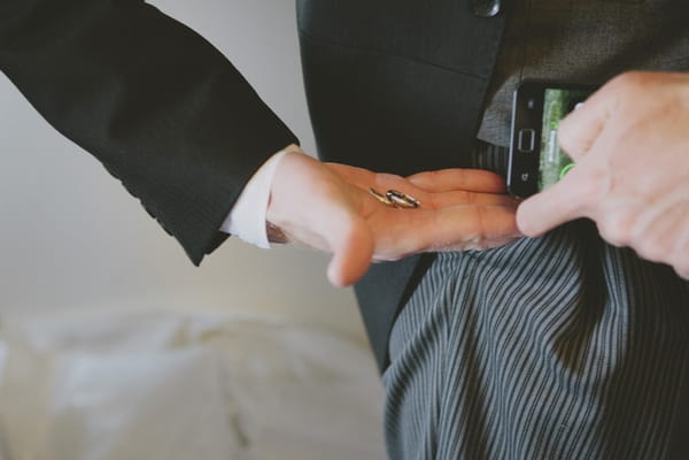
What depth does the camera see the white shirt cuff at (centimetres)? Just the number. 69.9
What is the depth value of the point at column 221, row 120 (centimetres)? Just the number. 70.2
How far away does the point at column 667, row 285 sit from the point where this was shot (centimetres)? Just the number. 73.7
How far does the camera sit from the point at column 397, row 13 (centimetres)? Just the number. 71.3
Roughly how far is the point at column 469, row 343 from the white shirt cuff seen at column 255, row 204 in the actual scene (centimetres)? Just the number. 19.8
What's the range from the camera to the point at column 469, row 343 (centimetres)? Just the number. 75.4
